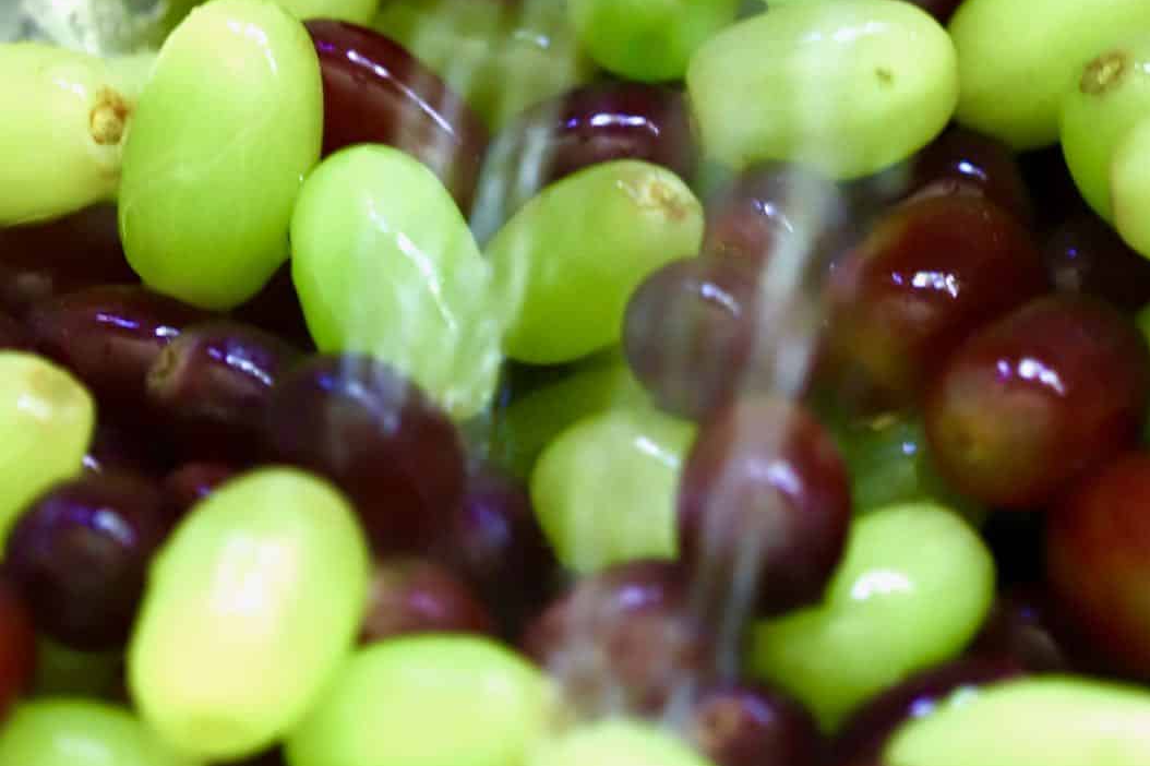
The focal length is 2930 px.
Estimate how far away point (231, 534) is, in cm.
23.0
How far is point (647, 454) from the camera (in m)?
0.259
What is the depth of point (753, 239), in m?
0.276
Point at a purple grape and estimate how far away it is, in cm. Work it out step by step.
Position in the image: (370, 445)
Opposite edges: (287, 372), (450, 516)
Size in the image = √((450 - 287)² + (516 - 372)²) = 217 px
True size ≈ 1.8 cm
Depth = focal length × true size / size in the image = 2930 × 1.8 / 217 = 24.3 cm
